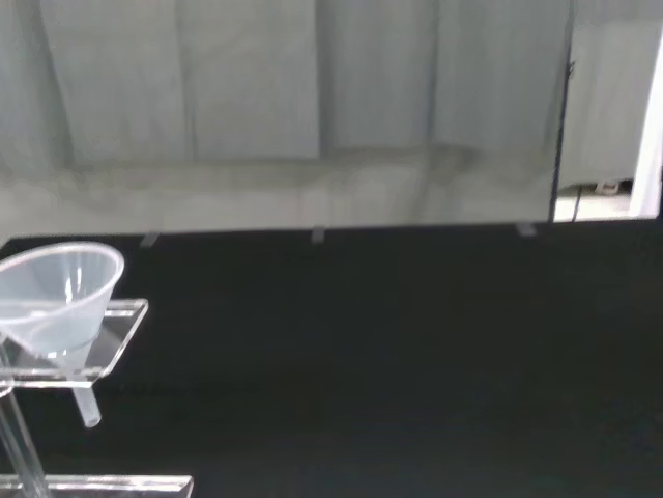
(1) Pixel x=358, y=242 vs the funnel @ x=58, y=300: how much deeper into the scene is the first? Measure in metres. Tell me briefly. If something is missing from the image, reply "none".
Solution: by 0.498 m
(2) Say the depth of pixel x=186, y=429. Measure in metres. Tell me briefly.
Solution: About 0.581 m from the camera.
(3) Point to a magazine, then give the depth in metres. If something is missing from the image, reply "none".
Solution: none
(4) From where this photo was taken, how far away is pixel x=429, y=177? Measure in metres. Tell me briefly.
Solution: Approximately 1.324 m.
